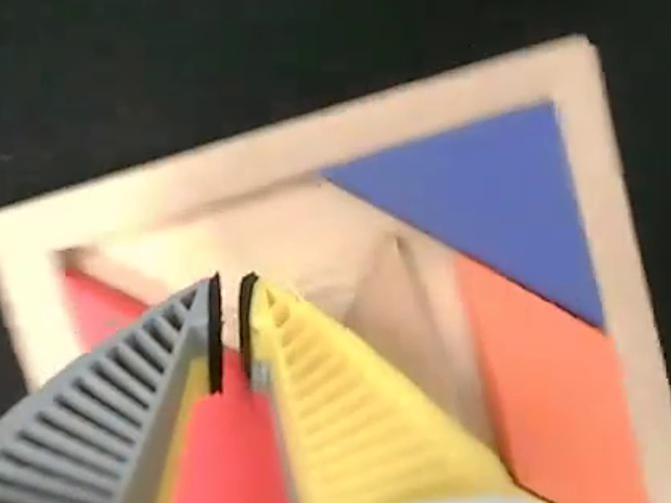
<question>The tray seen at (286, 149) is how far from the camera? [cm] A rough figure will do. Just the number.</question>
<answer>14</answer>
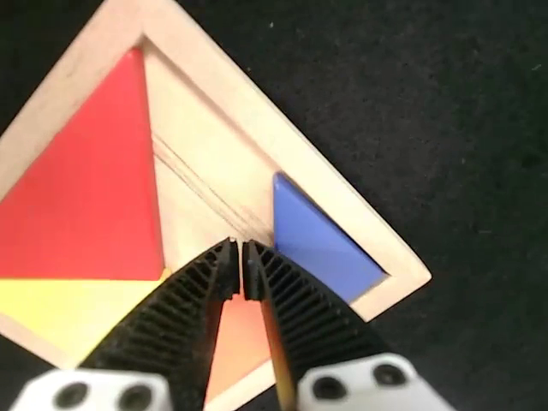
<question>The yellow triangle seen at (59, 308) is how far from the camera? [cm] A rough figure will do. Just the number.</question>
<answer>14</answer>
